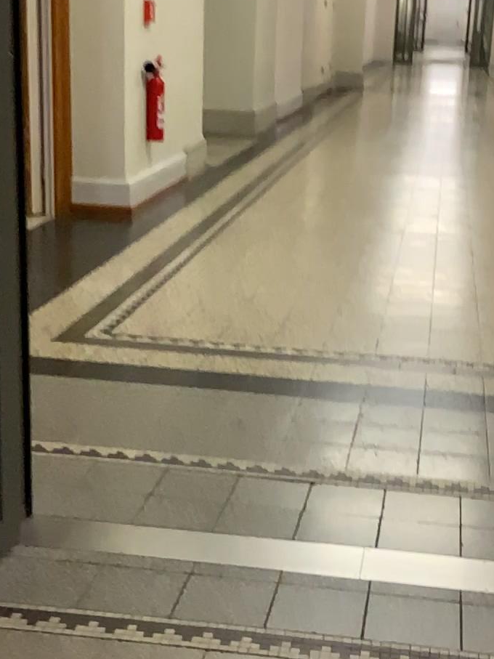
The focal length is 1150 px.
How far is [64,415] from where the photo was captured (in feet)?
11.9

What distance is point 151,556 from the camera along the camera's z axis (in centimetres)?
267

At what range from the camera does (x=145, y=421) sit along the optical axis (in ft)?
11.8

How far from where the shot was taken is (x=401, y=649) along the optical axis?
7.59 ft

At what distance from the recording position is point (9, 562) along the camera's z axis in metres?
2.62

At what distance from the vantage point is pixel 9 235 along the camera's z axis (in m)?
2.49

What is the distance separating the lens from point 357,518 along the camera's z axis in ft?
9.59

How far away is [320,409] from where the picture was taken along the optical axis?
374 cm
